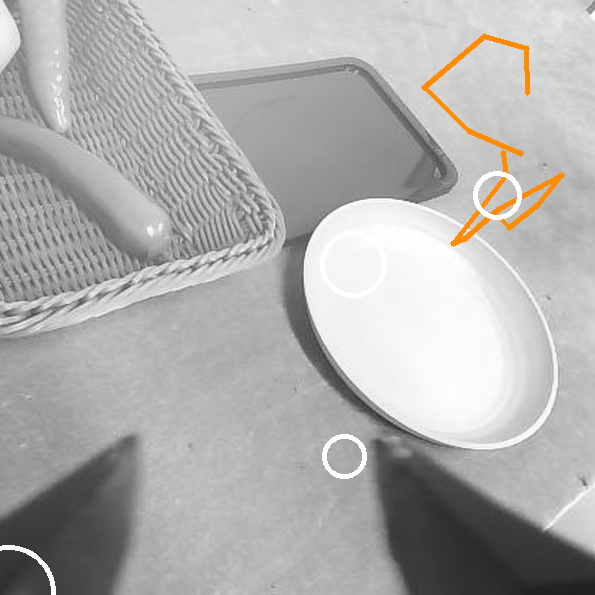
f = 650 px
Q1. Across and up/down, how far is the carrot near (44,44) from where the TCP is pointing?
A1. Left: 133 millimeters; up: 92 millimeters

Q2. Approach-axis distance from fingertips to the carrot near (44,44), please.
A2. About 326 millimeters

